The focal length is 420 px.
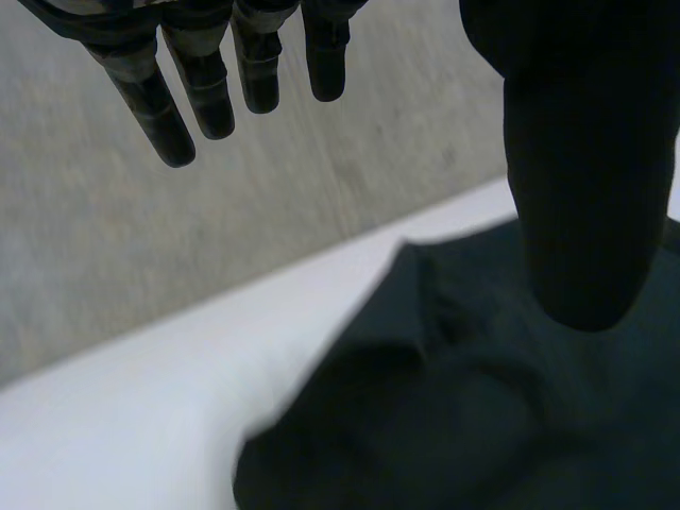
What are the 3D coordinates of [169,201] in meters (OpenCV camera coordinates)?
(-0.235, -0.078, 0.570)

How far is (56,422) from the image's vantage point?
43.6 centimetres

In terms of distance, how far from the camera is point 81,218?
53.8 centimetres

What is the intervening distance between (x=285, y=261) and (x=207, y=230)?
4.94 inches

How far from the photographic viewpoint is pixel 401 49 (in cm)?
62.7

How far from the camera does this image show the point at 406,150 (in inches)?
26.54

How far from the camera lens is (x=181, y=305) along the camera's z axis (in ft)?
2.01

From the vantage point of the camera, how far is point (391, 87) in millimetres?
638

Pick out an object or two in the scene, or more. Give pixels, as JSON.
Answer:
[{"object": "shorts", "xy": [478, 414]}]

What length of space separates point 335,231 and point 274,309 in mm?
188

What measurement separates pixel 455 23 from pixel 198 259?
53.5 cm

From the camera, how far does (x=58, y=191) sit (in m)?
0.52

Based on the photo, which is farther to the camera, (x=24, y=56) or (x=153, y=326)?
(x=153, y=326)

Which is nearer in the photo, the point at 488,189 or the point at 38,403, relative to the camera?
the point at 38,403

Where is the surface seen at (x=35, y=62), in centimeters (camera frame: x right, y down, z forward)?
(-35.4, -22.8, 48.0)

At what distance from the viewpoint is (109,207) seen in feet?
1.79

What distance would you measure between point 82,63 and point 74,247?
0.23 metres
